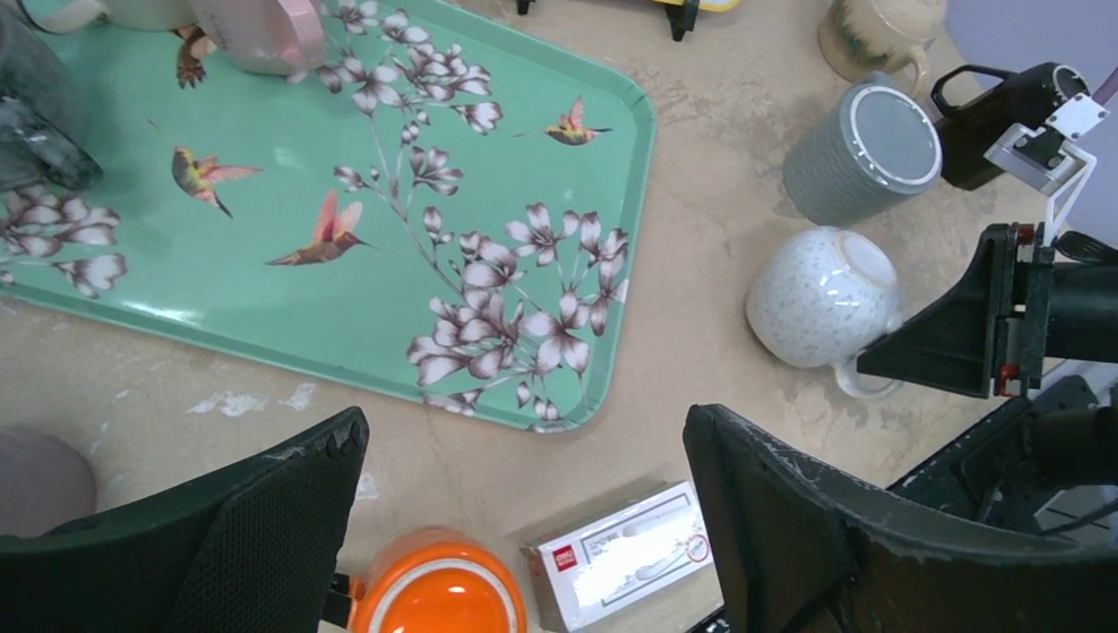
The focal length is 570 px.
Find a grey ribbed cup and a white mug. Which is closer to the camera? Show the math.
Grey ribbed cup: at (864, 164), depth ≈ 43.9 cm
White mug: at (824, 293), depth ≈ 38.8 cm
Compare the depths: 38.8 < 43.9
Closer to the camera: white mug
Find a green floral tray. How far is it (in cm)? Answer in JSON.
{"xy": [359, 227], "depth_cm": 38.6}
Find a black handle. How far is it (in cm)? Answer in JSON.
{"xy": [948, 111], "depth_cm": 58.7}
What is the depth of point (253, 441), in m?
0.336
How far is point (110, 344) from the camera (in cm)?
32.7
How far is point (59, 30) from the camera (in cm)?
34.3
